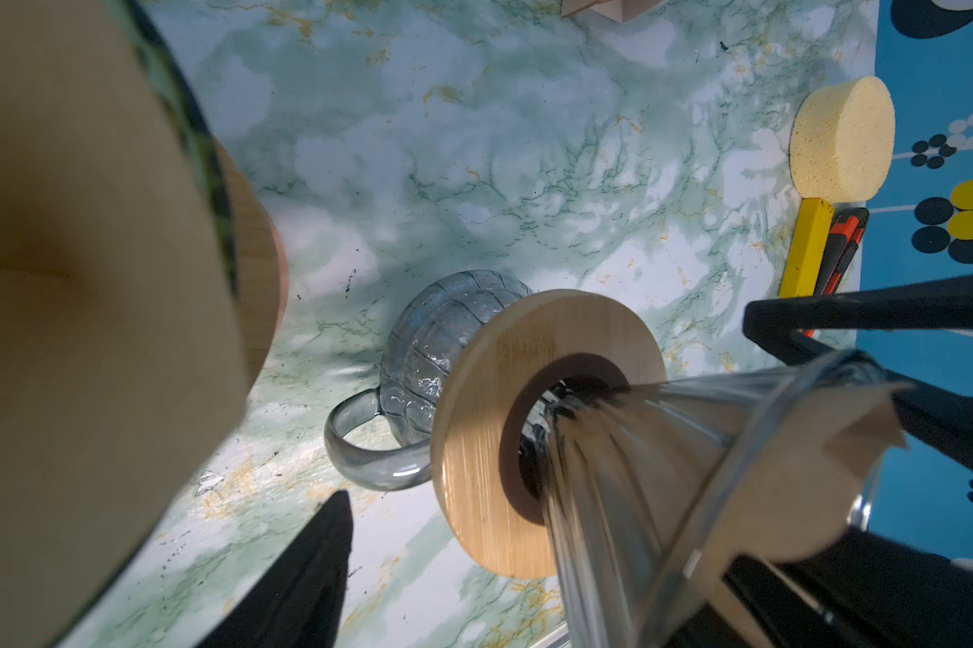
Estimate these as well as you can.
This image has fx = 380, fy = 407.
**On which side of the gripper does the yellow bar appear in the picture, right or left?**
right

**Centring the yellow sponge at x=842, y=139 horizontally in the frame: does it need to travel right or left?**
left

